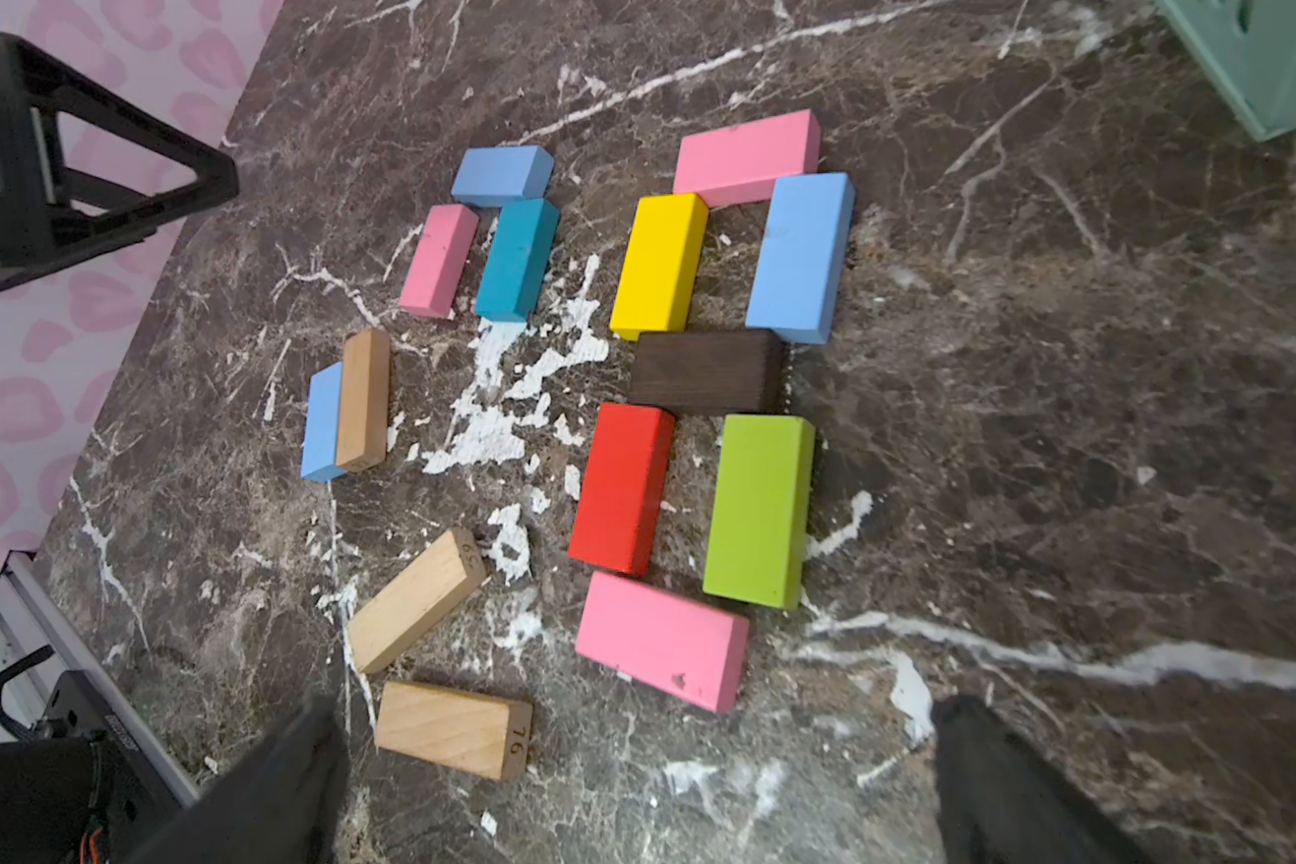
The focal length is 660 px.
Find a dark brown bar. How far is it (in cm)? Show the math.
Pixel: (709, 368)
Edge pixels: (631, 371), (784, 371)
Apparent size = 784 - 631 = 153 px
True size ~ 6.3 cm
Distance from the camera = focal length * true size / apparent size = 660 * 6.3 / 153 = 27.2 cm
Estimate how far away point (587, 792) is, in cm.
24.6
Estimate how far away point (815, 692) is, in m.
0.22
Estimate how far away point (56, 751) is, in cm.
38.8
